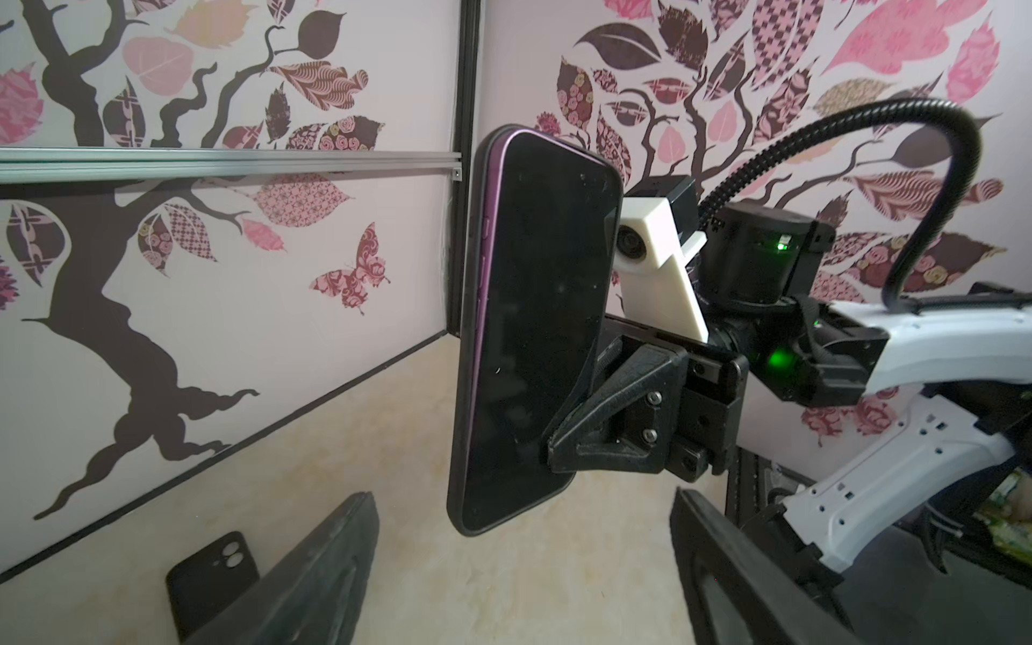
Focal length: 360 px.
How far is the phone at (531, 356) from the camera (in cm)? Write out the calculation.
Physical size ≈ 14.8 cm
Opposite edges: (517, 514), (552, 138)
Size in pixels = √((552 − 517)² + (514 − 138)²) = 378 px
Distance from the camera = focal length × physical size / size in pixels = 360 × 14.8 / 378 = 14.1 cm
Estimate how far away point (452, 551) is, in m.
0.489
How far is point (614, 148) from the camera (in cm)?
70.6
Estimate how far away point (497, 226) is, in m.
0.126
